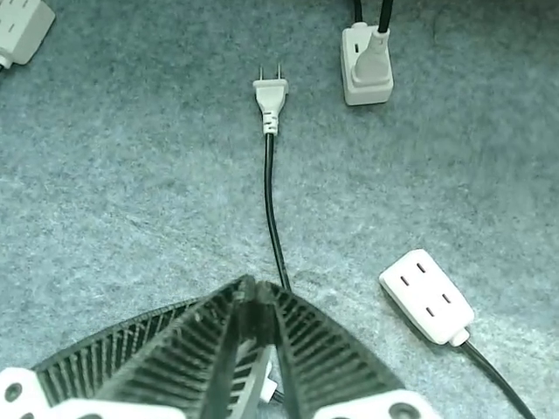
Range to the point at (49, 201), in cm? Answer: ~24.1 cm
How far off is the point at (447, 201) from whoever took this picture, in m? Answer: ~0.225 m
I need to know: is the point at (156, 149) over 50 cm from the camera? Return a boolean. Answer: False
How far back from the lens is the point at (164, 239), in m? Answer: ~0.233 m
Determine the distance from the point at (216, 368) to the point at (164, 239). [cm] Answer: ~15.9 cm
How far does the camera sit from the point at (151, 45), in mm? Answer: ~251 mm
